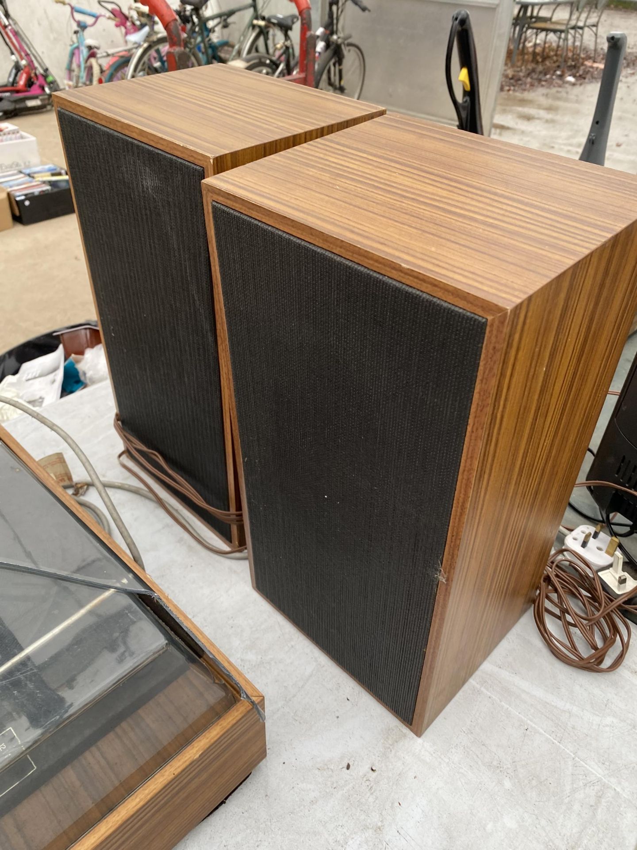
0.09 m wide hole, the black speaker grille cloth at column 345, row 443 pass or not no
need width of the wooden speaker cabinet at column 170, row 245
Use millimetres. around 236 mm
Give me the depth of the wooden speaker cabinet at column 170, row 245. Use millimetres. around 828 mm
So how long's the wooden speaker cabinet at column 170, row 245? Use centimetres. around 43.2 cm
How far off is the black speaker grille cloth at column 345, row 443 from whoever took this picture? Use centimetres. around 73.3 cm
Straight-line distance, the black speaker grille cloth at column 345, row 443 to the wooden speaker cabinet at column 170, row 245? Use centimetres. around 27.0 cm
